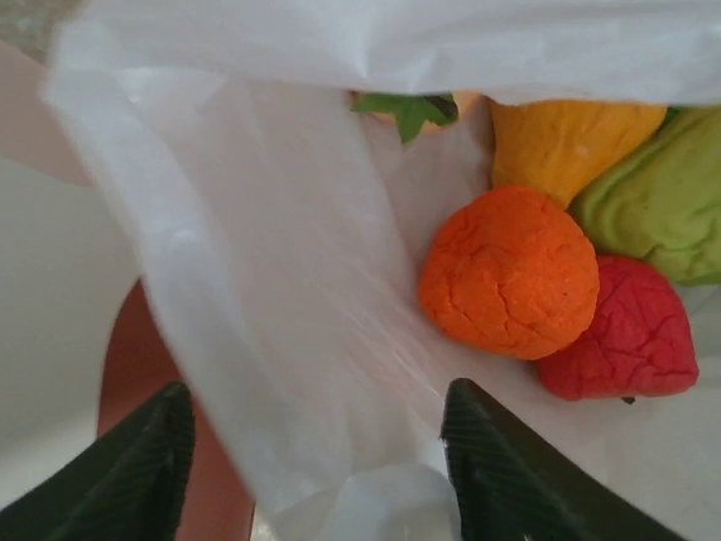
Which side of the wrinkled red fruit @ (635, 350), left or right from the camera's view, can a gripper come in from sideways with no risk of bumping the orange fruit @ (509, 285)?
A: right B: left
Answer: A: right
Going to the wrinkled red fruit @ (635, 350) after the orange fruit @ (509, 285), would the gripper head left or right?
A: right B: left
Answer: A: right
